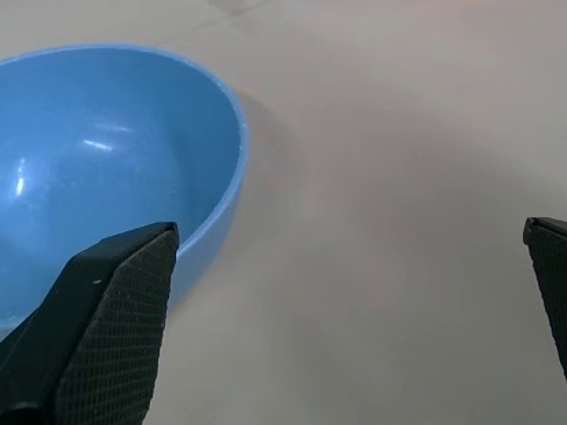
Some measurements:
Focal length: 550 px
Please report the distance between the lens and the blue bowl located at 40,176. 242 mm
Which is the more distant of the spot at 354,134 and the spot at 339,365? The spot at 354,134
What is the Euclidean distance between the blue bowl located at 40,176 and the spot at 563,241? 218 mm
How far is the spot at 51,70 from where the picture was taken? 234 mm
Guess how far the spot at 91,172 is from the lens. 246 mm
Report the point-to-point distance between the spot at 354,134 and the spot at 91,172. 126 mm
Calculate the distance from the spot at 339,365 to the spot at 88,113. 153 mm
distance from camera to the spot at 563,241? 88 mm
